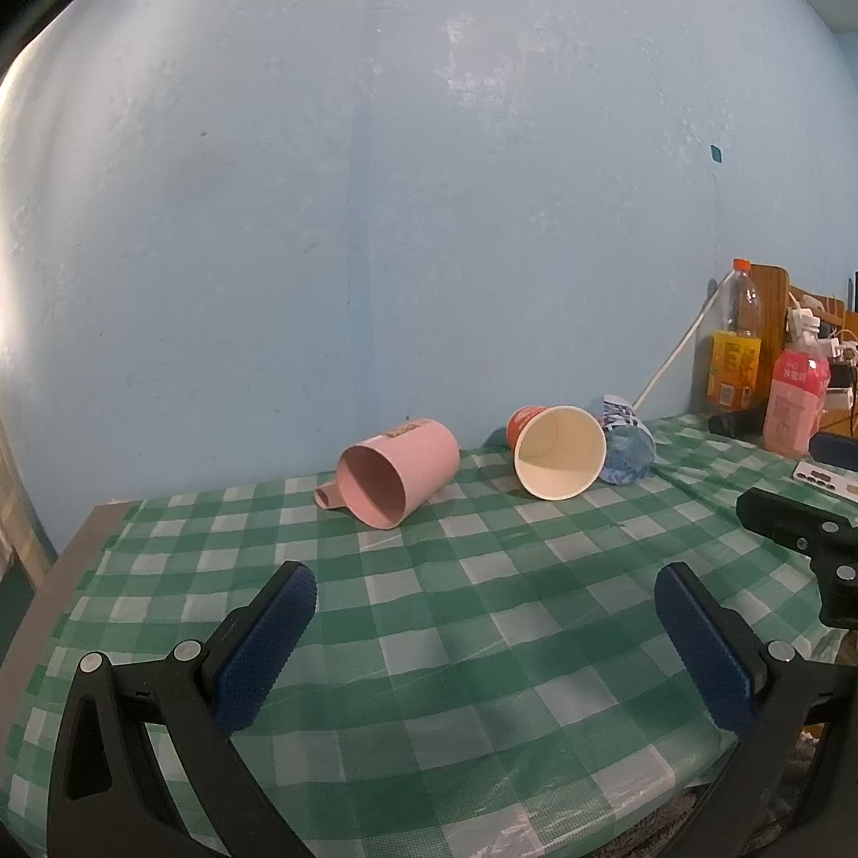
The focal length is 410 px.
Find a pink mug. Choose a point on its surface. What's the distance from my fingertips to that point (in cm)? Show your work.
Where the fingertips would meet: at (482, 549), depth ≈ 13.1 cm
Pink mug: at (370, 487), depth ≈ 34.7 cm
Forward = object depth − fingertip depth = 34.7 − 13.1 = 21.6 cm
Right of the fingertips ≈ -9.9 cm
Down from the fingertips ≈ 0.4 cm
Total distance = √(forward² + right² + down²) = √(21.6² + (-9.9)² + 0.4²) = 23.8 cm
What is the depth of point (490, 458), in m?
0.462
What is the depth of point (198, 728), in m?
0.041
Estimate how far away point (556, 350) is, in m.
0.493
